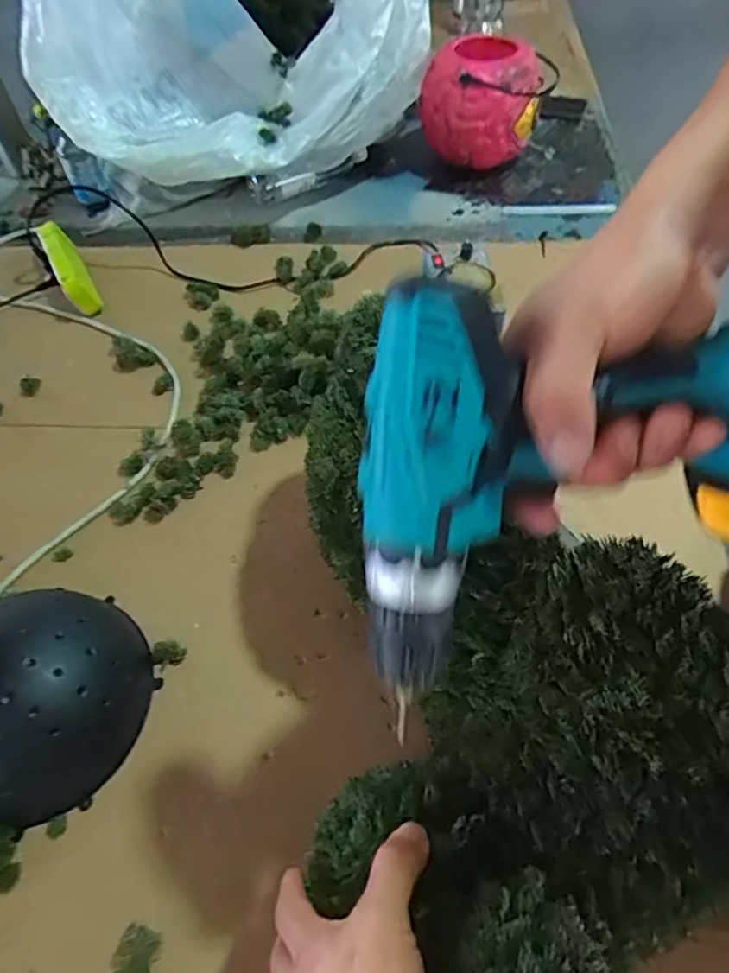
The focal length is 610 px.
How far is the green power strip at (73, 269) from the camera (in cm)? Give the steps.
Endpoints: (46, 221), (93, 316)
Real size ~ 16.1 cm
Size in pixels = sqrt((93 - 46)**2 + (316 - 221)**2) = 106 px
Depth = focal length * real size / size in pixels = 610 * 16.1 / 106 = 92.7 cm
